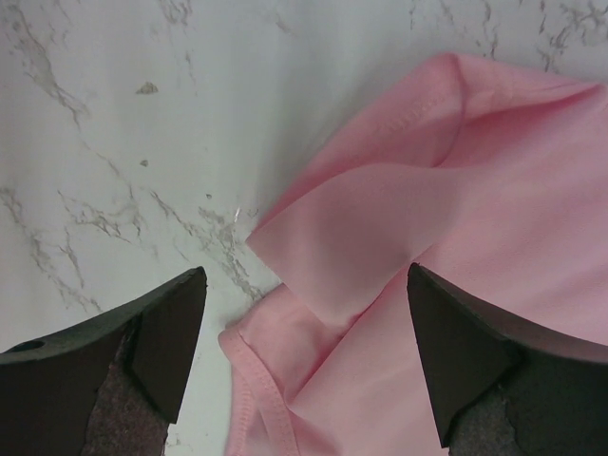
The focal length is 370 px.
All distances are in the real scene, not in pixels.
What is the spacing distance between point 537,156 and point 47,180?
253 millimetres

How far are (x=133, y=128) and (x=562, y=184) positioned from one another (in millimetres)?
214

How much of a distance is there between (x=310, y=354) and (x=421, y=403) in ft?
0.219

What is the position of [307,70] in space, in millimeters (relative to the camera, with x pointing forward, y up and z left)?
(176, 75, 1)

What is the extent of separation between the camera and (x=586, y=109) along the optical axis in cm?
15.3

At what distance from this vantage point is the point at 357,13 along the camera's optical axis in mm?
167

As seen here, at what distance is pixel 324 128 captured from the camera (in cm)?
18.1

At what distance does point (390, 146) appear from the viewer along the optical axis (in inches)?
6.88

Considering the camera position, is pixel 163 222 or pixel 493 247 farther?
pixel 163 222

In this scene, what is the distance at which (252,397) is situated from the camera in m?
0.225

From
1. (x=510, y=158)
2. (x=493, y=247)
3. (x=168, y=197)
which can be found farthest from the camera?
(x=168, y=197)

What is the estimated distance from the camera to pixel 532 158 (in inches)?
6.16

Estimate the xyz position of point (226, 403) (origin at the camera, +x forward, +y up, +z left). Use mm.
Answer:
(229, -107, 51)

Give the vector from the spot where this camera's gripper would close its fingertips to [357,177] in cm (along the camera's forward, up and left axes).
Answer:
(1.9, 4.2, -2.3)

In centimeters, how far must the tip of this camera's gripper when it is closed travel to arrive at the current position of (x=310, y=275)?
3.2

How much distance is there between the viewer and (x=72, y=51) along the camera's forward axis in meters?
0.191

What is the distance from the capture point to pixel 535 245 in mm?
176

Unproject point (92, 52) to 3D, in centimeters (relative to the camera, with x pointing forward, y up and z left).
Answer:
(19.0, 9.1, 11.2)

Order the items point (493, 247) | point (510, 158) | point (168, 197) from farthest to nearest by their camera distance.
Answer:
point (168, 197) > point (493, 247) > point (510, 158)

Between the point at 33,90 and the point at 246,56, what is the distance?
12.1cm

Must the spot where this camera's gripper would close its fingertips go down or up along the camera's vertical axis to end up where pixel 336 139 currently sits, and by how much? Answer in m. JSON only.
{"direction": "up", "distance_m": 0.061}

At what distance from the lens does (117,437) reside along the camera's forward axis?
0.081m

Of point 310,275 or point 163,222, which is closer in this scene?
point 310,275

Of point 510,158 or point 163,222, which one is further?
point 163,222

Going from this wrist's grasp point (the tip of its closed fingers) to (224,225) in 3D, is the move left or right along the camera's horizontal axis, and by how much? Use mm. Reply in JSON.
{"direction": "left", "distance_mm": 44}

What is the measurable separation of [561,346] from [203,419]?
22.3 cm

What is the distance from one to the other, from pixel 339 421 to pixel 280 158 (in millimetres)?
145
